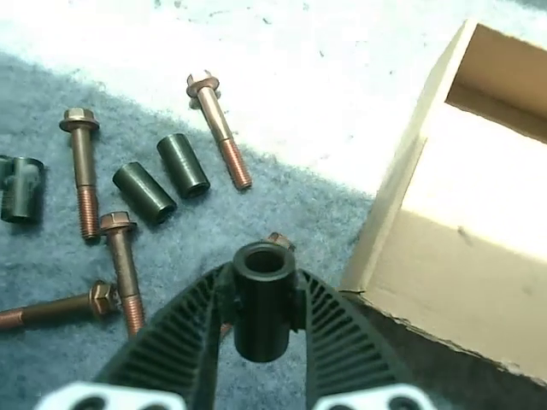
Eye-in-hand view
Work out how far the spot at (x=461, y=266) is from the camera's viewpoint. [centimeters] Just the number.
21.2
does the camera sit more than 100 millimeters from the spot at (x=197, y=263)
Yep
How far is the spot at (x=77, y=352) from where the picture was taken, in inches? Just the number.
7.9
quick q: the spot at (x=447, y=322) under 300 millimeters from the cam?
Yep
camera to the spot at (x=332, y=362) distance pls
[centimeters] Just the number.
8.5
